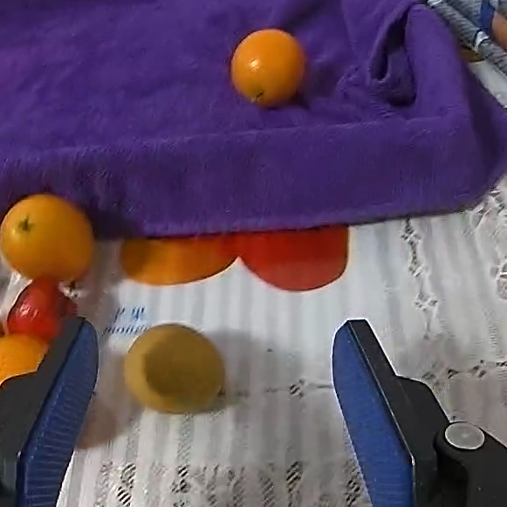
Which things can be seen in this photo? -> There are several orange fruits, a small red fruit, a round yellowish-brown fruit, a purple towel, a patterned white cloth and two blue-padded gripper fingers.
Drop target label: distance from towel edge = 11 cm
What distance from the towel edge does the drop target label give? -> 11 cm
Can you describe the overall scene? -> A gripper with blue-padded black fingers is open above a white, lace-patterned cloth. A round yellowish-brown fruit lies between the fingers, with orange and red fruits to the left. Behind them, a purple towel is spread out with a single orange fruit on it.
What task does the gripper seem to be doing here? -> It seems to be reaching for a piece of fruit, perhaps to pick it up and move it.
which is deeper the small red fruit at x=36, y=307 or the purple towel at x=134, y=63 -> purple towel
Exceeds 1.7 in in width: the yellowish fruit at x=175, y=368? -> No
